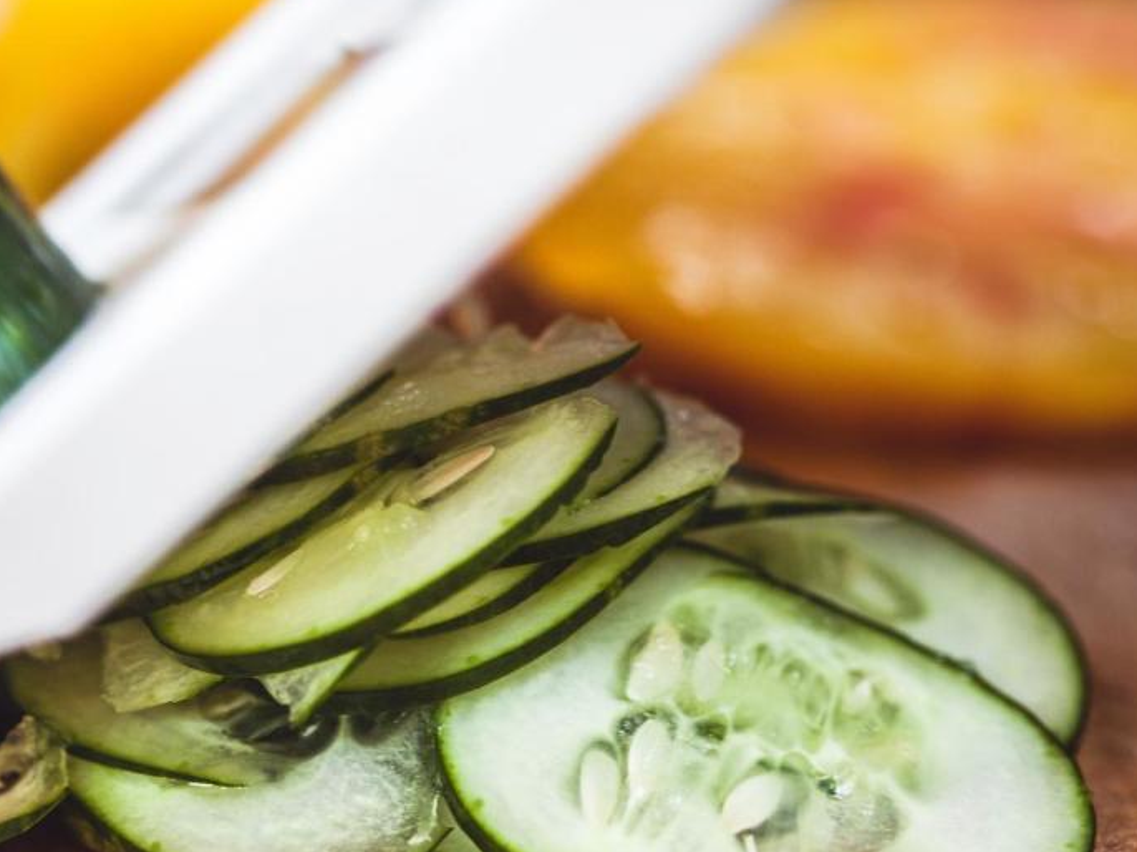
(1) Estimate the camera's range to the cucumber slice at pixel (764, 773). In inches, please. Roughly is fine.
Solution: 10 inches
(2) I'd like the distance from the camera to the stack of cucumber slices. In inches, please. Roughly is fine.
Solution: 10 inches
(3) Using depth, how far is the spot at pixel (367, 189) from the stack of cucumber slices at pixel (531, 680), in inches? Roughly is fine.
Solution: 2 inches
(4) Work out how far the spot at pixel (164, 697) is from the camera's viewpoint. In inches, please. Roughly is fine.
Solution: 10 inches
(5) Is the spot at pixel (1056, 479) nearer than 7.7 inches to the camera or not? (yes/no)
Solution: no
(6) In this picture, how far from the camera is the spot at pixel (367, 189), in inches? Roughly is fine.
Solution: 8 inches
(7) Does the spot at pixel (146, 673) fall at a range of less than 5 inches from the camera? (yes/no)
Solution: no
